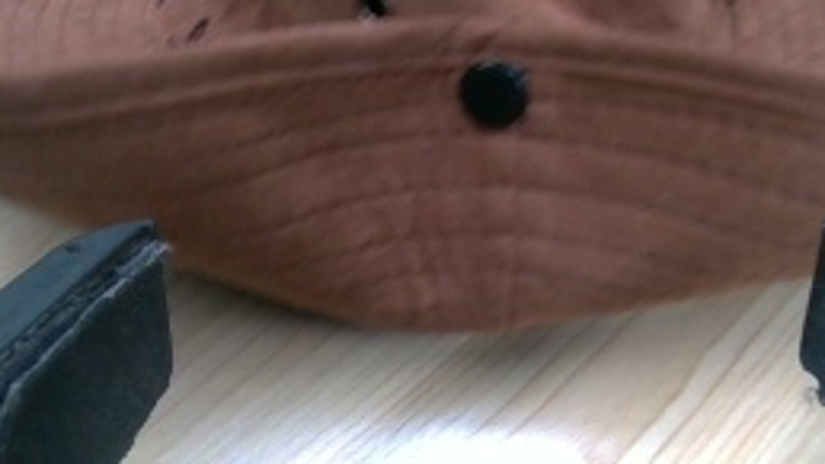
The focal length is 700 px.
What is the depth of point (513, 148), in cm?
12.3
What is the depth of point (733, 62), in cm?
11.4
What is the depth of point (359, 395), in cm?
15.7
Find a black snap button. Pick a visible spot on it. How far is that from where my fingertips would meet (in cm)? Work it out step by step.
Where the fingertips would meet: at (472, 251), depth ≈ 11.4 cm
Black snap button: at (494, 84), depth ≈ 11.8 cm
Ahead = object depth − fingertip depth = 11.8 − 11.4 = 0.4 cm
Right of the fingertips ≈ 0.4 cm
Down from the fingertips ≈ -2.8 cm
Distance = √(ahead² + right² + down²) = √(0.4² + 0.4² + (-2.8)²) = 2.9 cm
